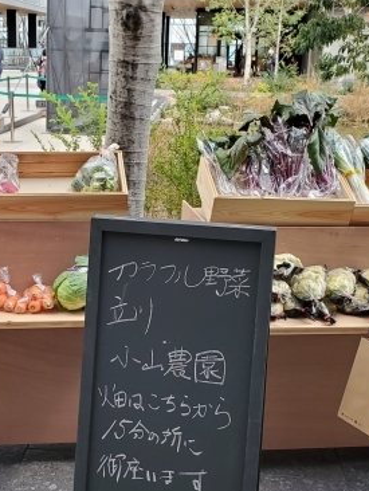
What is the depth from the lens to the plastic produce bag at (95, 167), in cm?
321.5
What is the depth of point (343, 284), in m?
3.05
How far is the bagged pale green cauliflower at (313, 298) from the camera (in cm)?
299.8
